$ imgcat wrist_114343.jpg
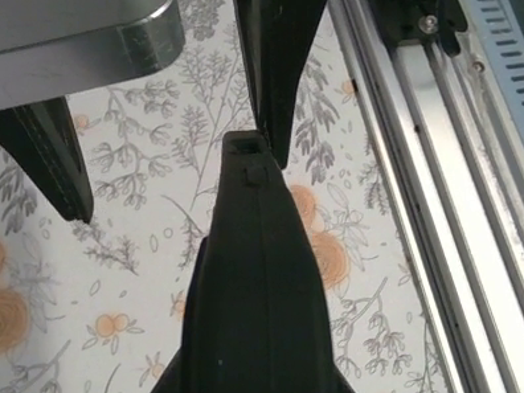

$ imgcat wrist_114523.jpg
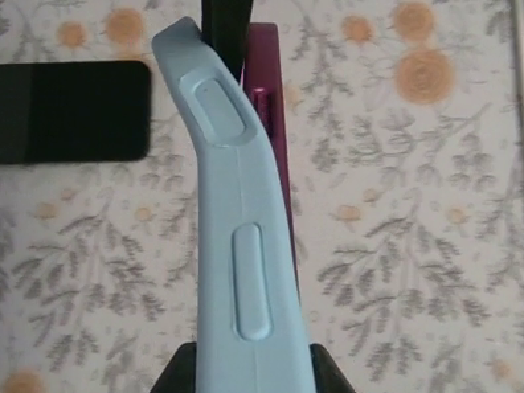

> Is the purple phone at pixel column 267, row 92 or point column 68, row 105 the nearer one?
the purple phone at pixel column 267, row 92
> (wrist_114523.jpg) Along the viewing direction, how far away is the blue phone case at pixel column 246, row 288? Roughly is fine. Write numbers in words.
three inches
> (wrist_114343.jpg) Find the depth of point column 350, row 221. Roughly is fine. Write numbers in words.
fifteen inches
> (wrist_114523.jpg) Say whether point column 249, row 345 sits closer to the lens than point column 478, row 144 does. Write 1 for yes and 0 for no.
1
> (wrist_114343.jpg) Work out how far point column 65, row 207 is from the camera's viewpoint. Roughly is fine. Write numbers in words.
seven inches
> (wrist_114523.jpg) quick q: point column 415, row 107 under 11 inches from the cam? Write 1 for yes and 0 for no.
0
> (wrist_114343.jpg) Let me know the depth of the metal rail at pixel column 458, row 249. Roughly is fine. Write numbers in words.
sixteen inches
